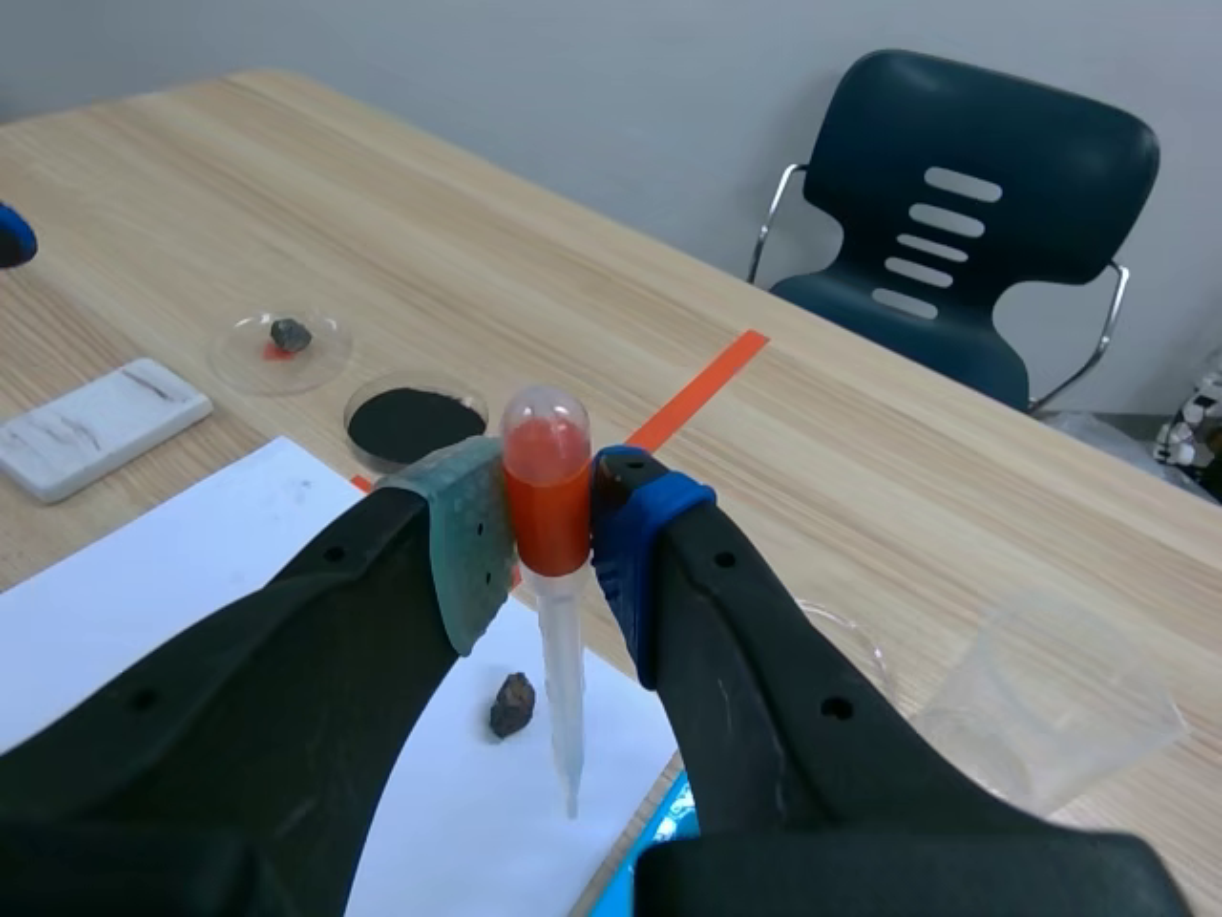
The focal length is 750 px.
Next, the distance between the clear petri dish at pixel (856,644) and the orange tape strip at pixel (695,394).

about 21.4 cm

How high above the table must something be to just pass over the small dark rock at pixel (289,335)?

about 1.6 cm

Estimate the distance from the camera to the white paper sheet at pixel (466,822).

about 32.0 cm

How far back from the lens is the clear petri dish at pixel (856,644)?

about 41.6 cm

